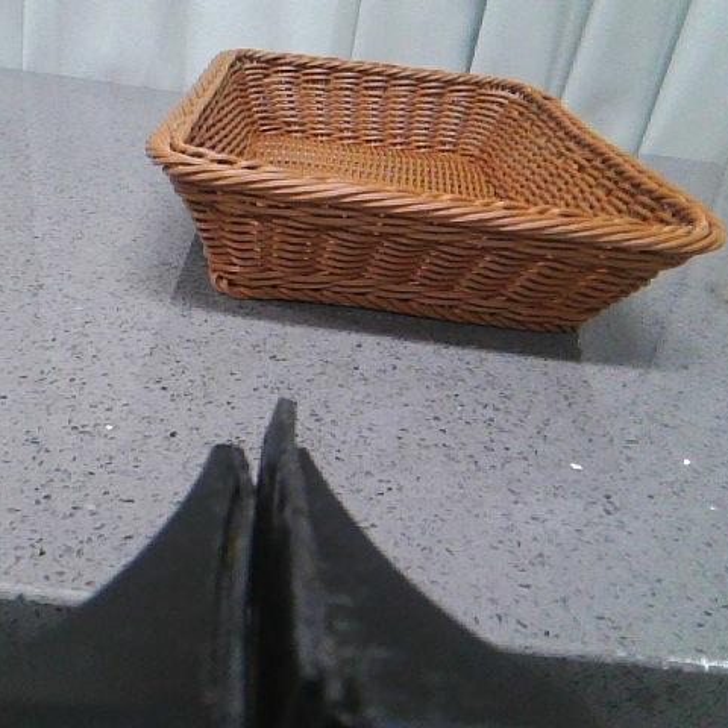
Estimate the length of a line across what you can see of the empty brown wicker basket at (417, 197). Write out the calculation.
Actual size ≈ 22.9 cm
Opposite edges: (153, 162), (721, 227)
Size in pixels = √((721 - 153)² + (227 - 162)²) = 572 px
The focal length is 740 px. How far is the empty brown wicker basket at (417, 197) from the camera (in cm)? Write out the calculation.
Depth = focal length · actual size / size in pixels = 740 · 22.9 / 572 = 29.6 cm
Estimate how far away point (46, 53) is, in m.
0.725
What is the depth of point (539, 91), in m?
0.549
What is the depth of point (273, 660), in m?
0.077
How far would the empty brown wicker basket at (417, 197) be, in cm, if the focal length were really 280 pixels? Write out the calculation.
Depth = focal length · actual size / size in pixels = 280 · 22.9 / 572 = 11.2 cm
